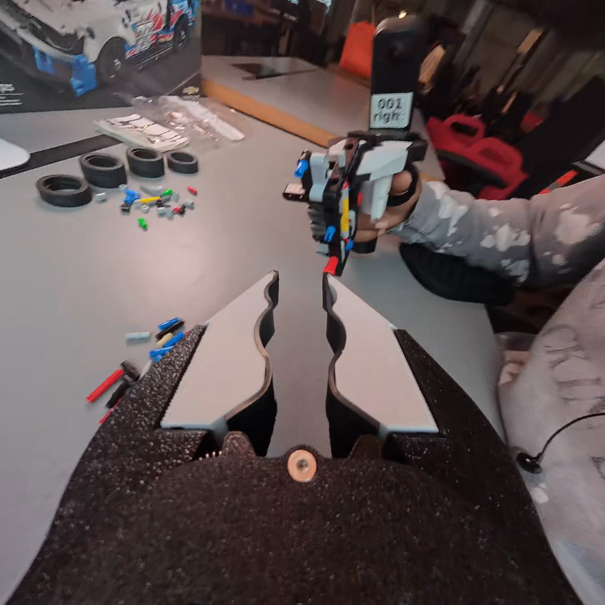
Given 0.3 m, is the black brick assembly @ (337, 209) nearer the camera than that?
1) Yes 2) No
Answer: 1
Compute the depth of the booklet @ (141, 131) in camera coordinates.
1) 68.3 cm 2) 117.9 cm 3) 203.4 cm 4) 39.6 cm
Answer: 4
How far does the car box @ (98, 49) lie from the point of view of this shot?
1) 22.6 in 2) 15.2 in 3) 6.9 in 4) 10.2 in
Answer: 2
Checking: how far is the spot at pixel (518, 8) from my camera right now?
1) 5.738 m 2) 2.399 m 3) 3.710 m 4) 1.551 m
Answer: 3
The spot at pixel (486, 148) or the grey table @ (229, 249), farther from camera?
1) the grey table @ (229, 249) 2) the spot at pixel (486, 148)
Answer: 2
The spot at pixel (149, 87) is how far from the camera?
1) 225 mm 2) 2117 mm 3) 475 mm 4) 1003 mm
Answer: 3
